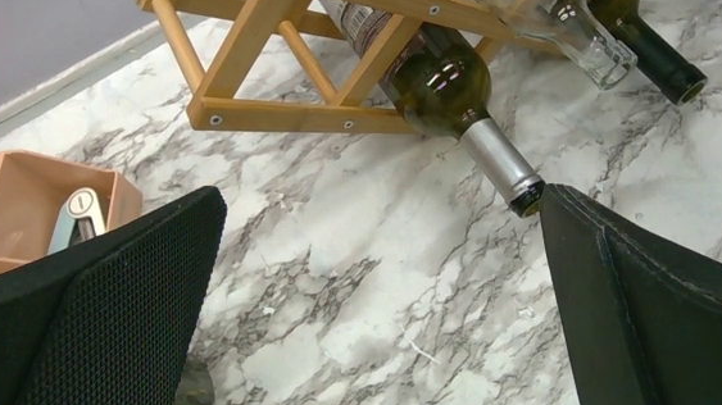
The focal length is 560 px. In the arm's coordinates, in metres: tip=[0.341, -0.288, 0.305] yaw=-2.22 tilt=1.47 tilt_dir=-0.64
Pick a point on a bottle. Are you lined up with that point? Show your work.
Bottle: pixel (435, 82)
Going straight down, the gripper lands at: (422, 384)
Error right in the picture ≈ 0.017 m
Error up in the picture ≈ 0.181 m
Picture right, in the arm's axes = (cos(yaw), sin(yaw)) = (cos(-2.22), sin(-2.22)) = (-0.605, -0.797)
Picture up, in the arm's axes = (-sin(yaw), cos(yaw)) = (0.797, -0.605)
Move = error right * picture right + error up * picture up = 0.017 * (-0.605, -0.797) + 0.181 * (0.797, -0.605) = (0.134, -0.123) m
Goal = tip + move = (0.341, -0.288) + (0.134, -0.123) = (0.475, -0.411) m
Distance to move = sqrt(0.134^2 + (-0.123)^2) = 0.182 m
Lined up (within 0.02 m)? 0.182 >= 0.02, so no
